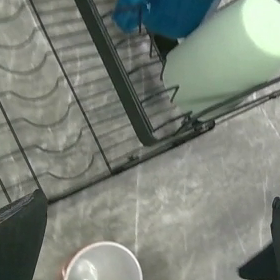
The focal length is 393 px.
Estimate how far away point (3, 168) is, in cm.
44.2
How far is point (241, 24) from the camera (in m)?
0.276
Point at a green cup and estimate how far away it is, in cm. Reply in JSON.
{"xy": [230, 50], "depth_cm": 28.6}
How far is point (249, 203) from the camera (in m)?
0.630
